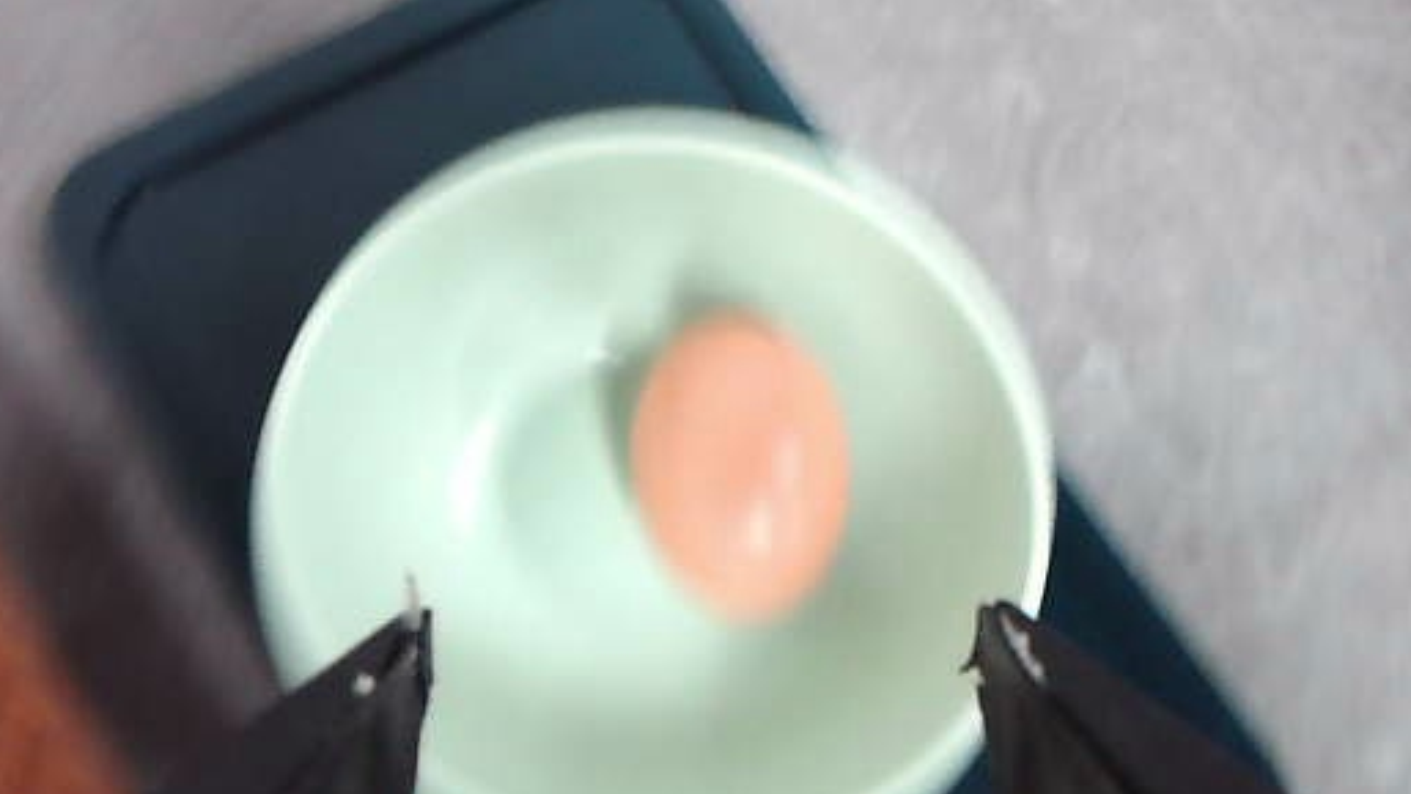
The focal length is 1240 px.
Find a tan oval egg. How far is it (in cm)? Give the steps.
Position in the image: (734, 443)
Opposite edges: (741, 314), (741, 619)
Apparent span = 619 - 314 = 305 px
True span ~ 6.2 cm
Depth = focal length * true span / apparent span = 1240 * 6.2 / 305 = 25.2 cm
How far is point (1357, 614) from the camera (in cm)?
28.7
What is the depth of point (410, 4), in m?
0.293
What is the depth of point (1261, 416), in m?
0.298
